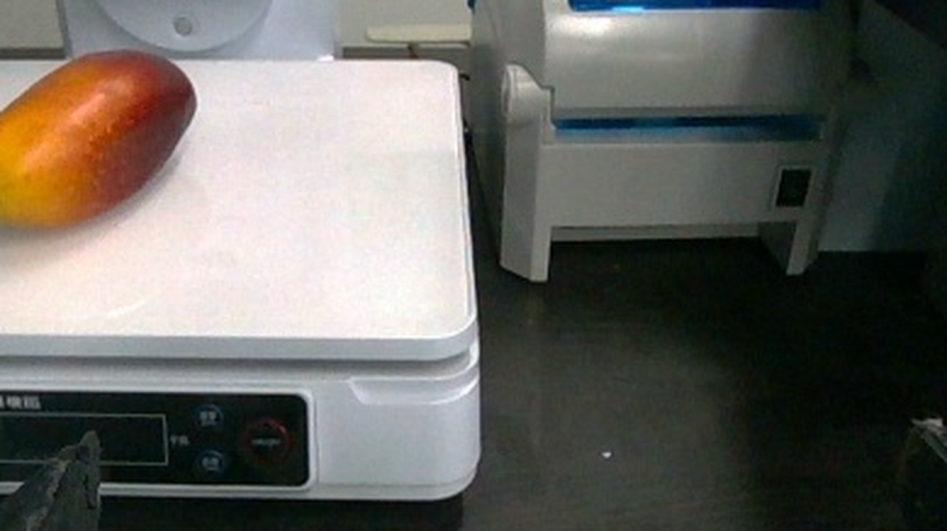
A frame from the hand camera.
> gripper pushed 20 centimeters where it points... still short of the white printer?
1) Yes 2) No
1
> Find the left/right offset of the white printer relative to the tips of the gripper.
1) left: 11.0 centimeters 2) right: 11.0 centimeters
2
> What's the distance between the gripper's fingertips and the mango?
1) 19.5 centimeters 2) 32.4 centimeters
2
